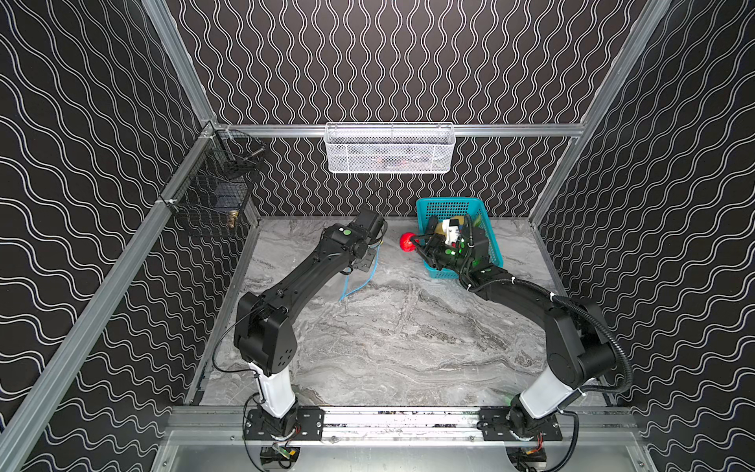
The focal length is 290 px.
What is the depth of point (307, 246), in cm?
113.7
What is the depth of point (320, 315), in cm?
95.8
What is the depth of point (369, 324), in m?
0.940
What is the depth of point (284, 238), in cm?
116.5
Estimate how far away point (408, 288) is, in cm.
102.1
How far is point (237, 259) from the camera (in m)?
1.142
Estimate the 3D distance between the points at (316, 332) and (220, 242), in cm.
46.3
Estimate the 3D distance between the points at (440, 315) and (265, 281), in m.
0.615
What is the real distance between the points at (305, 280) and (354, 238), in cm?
13.5
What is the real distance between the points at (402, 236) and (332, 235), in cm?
31.6
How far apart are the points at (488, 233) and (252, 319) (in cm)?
83.8
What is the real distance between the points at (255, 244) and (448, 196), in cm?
79.5
